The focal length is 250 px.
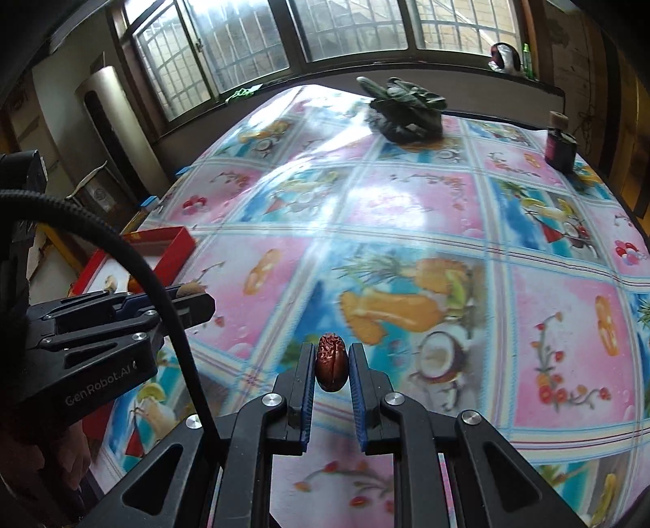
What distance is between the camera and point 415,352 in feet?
0.470

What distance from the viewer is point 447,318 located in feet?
0.496

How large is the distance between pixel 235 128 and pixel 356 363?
20.76 inches

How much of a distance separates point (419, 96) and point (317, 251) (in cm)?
35.2

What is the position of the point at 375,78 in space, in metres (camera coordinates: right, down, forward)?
(0.231, -1.014, 0.874)

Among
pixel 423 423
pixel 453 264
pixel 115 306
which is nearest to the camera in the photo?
pixel 423 423

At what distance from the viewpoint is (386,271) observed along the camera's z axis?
0.186 metres

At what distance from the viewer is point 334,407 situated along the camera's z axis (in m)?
0.134

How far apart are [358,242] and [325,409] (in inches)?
5.41

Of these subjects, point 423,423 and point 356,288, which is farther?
point 356,288

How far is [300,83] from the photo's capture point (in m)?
0.987

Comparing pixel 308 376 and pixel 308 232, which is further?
pixel 308 232

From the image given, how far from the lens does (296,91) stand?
1.459 feet

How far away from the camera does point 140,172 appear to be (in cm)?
133.5

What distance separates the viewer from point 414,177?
26.2 cm

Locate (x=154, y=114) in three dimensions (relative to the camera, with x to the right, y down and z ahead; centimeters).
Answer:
(-140.8, -142.6, 130.1)

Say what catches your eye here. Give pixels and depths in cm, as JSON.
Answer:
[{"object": "wrinkled red date", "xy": [332, 363], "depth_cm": 11.3}]

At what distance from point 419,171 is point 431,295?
0.610 ft
